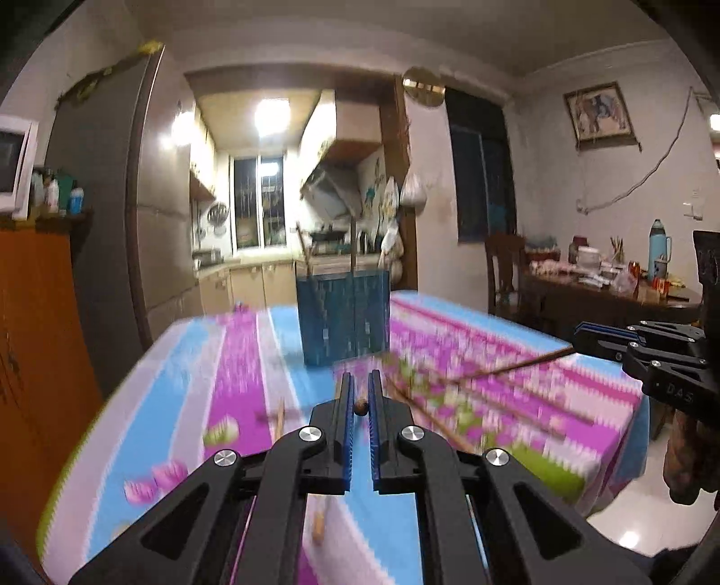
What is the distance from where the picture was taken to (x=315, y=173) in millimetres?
2472

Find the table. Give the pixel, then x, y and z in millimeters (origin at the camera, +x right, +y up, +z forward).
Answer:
(553, 381), at (271, -104, 306)

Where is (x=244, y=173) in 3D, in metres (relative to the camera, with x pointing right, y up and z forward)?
(-1.553, 1.796, 3.223)

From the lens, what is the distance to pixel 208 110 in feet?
6.019

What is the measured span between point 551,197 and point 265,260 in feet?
10.094

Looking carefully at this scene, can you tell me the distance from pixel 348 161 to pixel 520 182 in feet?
5.236

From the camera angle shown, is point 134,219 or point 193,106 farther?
point 193,106

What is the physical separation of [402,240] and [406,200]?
28.1 cm

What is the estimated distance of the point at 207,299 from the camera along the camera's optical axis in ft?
5.505

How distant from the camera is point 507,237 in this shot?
75.71 inches

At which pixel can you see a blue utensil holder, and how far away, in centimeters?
[344,315], 40.0 centimeters

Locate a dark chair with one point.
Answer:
(503, 270)

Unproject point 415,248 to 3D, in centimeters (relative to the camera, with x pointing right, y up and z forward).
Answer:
(35.7, 36.9, 170.9)

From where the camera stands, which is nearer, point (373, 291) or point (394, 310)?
point (373, 291)

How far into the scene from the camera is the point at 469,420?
261 mm

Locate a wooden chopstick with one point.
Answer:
(360,410)

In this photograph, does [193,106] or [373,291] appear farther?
[193,106]

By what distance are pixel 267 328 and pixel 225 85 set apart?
1.754m

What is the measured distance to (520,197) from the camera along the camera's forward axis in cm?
208.8

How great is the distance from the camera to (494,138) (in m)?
1.916

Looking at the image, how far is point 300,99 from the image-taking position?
6.642 feet
